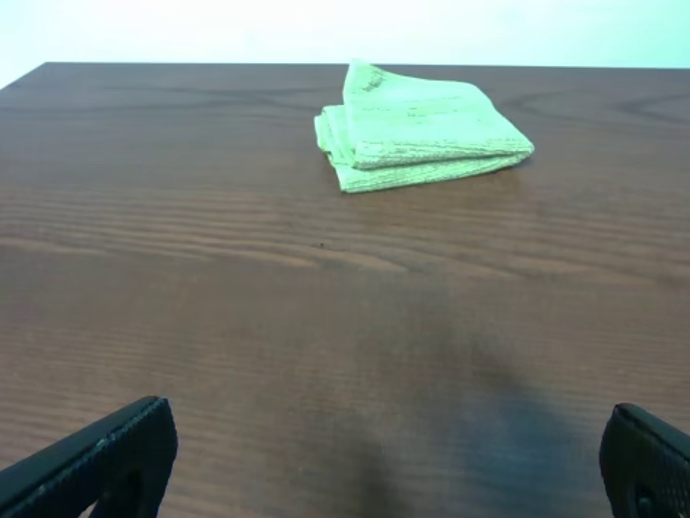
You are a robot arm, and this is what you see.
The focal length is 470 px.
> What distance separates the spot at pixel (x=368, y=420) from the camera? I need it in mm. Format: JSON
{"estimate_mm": 237}
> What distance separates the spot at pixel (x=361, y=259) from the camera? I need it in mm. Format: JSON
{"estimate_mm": 322}
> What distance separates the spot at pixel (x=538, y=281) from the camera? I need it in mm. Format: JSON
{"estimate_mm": 293}
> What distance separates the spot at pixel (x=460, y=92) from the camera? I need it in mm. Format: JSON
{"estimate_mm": 413}
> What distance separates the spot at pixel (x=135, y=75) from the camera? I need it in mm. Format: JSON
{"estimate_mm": 596}
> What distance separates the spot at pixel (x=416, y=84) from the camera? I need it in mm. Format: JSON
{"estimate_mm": 427}
